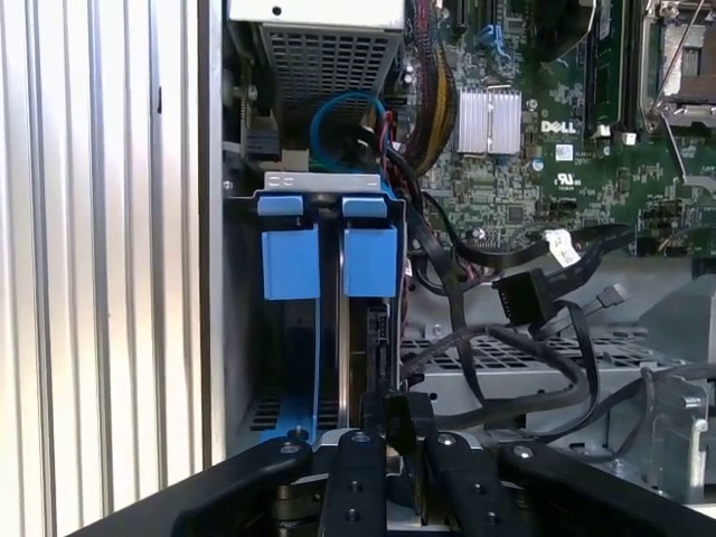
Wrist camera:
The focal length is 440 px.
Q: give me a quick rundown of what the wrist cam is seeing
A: The view looks down into an opened computer chassis, with a green circuit board at upper right and loose black cables below it. Two blue tabs sit in a metal bay near the middle, and a ridged metallic surface fills the left side. Black gripper fingers reach in from the bottom edge.
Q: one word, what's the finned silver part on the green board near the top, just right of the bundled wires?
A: Heatsink
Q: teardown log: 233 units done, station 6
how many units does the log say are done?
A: The log says 233 units are done.
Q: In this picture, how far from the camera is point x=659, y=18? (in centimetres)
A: 31.4
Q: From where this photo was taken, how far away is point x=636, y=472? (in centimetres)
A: 21.6
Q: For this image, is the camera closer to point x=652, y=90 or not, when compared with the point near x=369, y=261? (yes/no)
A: No.
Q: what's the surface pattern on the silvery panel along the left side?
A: It has long parallel ridges running up and down the image.
